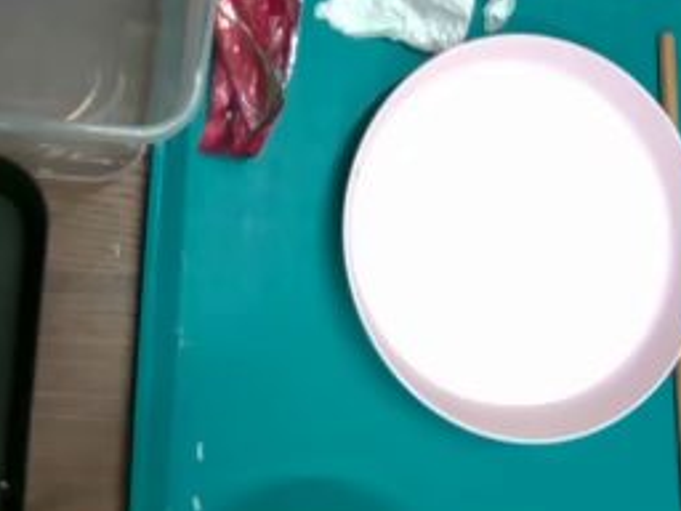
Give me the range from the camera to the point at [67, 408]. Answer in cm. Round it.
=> 35
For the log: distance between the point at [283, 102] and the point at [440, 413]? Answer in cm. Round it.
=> 15
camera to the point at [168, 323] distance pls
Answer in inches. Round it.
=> 14
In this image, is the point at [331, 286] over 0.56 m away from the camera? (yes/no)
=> No.
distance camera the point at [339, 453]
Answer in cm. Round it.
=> 39
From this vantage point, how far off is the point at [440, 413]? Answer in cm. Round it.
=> 39
